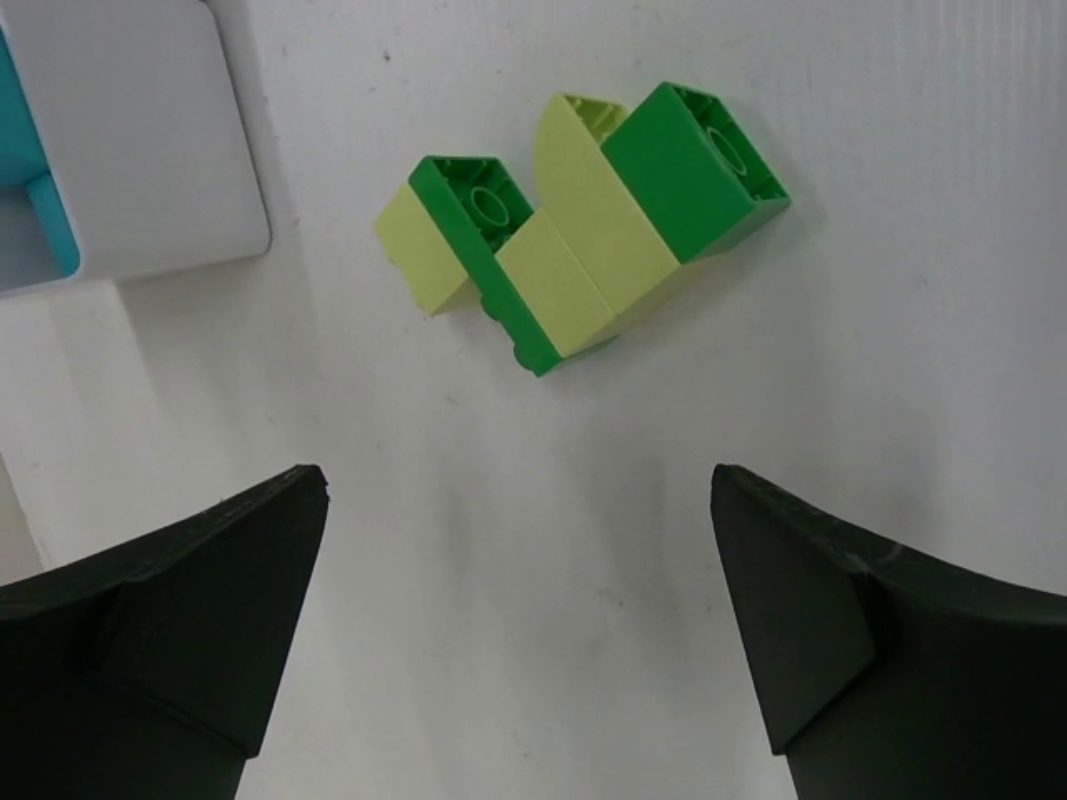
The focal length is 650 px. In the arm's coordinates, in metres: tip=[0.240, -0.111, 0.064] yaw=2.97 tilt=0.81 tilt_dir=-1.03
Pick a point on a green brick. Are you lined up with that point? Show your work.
Green brick: pixel (691, 167)
Where the gripper would land if lowered straight down: (622, 416)
Gap right in the image ≈ 0.029 m
Gap up in the image ≈ 0.067 m
Image right, in the arm's axes = (cos(yaw), sin(yaw)) = (cos(2.97), sin(2.97)) = (-0.985, 0.171)
Image up, in the arm's axes = (-sin(yaw), cos(yaw)) = (-0.171, -0.985)
Move = gap right · image right + gap up · image up = 0.029 · (-0.985, 0.171) + 0.067 · (-0.171, -0.985) = (-0.040, -0.061) m
New position = tip + move = (0.240, -0.111) + (-0.040, -0.061) = (0.200, -0.172) m
Length of the move = √((-0.040)² + (-0.061)²) = 0.073 m
Lined up (within 0.02 m)? 0.073 ≥ 0.02, so no
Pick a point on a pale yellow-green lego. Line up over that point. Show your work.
Pale yellow-green lego: pixel (439, 284)
Where the gripper would land if lowered straight down: (622, 416)
Gap right in the image ≈ -0.039 m
Gap up in the image ≈ 0.040 m
Image right, in the arm's axes = (cos(yaw), sin(yaw)) = (cos(2.97), sin(2.97)) = (-0.985, 0.171)
Image up, in the arm's axes = (-sin(yaw), cos(yaw)) = (-0.171, -0.985)
Move = gap right · image right + gap up · image up = -0.039 · (-0.985, 0.171) + 0.040 · (-0.171, -0.985) = (0.032, -0.046) m
New position = tip + move = (0.240, -0.111) + (0.032, -0.046) = (0.272, -0.157) m
Length of the move = √(0.032² + (-0.046)²) = 0.056 m
Lined up already (within 0.02 m)? 0.056 ≥ 0.02, so no
